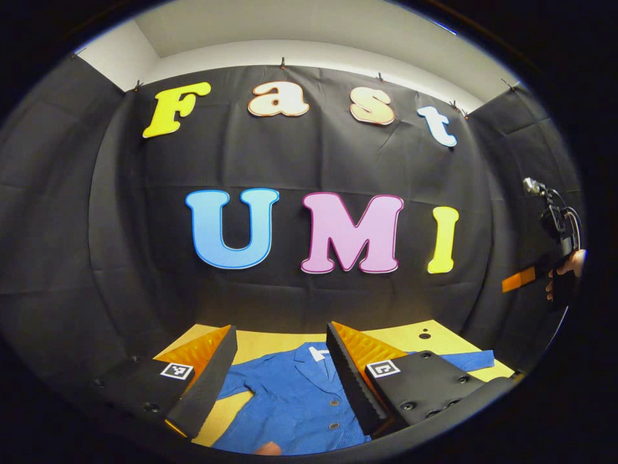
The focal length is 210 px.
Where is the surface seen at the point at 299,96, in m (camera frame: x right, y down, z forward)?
(-0.016, -0.612, 0.659)

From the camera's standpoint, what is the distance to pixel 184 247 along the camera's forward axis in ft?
2.17

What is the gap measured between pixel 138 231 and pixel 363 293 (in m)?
0.96

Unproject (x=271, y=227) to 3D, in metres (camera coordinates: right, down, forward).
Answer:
(-0.123, -0.019, 0.678)

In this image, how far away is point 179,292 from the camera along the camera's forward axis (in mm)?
675

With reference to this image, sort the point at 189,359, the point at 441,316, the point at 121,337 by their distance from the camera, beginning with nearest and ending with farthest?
the point at 189,359
the point at 121,337
the point at 441,316

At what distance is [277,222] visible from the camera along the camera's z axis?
67.7cm

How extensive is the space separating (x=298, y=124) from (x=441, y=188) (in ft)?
2.11

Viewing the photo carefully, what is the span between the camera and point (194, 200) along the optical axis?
2.089 feet

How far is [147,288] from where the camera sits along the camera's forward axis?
66.0 cm

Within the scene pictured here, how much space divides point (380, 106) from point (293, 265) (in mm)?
839

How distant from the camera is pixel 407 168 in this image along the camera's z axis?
706 millimetres

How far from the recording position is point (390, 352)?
3.57 inches

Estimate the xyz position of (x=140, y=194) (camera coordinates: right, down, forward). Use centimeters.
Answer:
(-66.8, -18.2, 60.9)

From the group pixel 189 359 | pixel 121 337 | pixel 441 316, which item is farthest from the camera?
pixel 441 316

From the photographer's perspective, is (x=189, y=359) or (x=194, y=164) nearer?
(x=189, y=359)

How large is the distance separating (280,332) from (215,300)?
0.978ft

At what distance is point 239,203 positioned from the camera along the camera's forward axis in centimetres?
65.6

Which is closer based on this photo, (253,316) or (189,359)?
(189,359)

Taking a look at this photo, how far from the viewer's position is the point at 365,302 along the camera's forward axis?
0.76 metres

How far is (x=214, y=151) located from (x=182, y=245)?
0.41 metres

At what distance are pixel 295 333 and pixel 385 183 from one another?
743 mm
